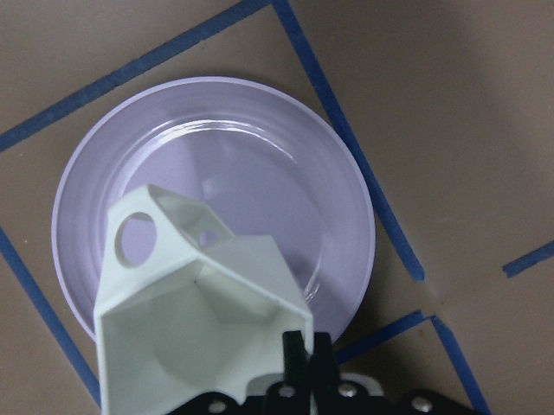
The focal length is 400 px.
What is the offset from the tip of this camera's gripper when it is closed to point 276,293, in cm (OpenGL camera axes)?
(-1.4, 2.3, -0.3)

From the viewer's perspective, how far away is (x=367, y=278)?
0.25m

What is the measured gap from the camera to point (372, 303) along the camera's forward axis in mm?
280

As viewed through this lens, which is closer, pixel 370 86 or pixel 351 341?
pixel 370 86

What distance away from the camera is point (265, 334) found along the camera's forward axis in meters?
0.21

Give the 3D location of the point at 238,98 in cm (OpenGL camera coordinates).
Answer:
(-2.6, 6.7, -24.8)

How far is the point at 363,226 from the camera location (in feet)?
0.83

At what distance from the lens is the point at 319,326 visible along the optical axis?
0.27m

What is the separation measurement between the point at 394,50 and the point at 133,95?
0.17 m

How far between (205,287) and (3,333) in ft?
0.55

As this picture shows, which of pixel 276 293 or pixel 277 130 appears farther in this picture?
pixel 277 130

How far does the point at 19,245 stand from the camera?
0.27 meters

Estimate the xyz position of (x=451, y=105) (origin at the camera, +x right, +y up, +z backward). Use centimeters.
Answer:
(11.2, 6.6, -26.3)

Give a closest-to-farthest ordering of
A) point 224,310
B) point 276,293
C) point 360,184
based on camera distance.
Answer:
point 276,293, point 224,310, point 360,184

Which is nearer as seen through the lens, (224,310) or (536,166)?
(224,310)

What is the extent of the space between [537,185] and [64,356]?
0.35m

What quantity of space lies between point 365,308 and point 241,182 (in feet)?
0.40

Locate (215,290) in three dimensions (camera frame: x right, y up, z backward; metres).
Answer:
(-0.036, -0.046, -0.219)

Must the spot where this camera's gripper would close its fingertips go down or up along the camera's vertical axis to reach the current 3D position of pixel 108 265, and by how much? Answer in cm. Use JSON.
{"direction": "up", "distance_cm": 3.4}

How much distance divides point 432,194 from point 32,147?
0.27 m

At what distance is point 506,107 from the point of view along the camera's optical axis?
0.866 feet

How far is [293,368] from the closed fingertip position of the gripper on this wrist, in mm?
34

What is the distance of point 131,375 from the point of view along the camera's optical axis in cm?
15.9

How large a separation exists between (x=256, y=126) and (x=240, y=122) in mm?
11

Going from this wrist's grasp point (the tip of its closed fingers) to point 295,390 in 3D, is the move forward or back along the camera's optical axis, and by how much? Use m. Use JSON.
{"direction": "back", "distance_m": 0.048}

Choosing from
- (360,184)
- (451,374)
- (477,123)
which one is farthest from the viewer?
(451,374)

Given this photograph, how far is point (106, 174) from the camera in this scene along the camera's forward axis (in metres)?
0.26
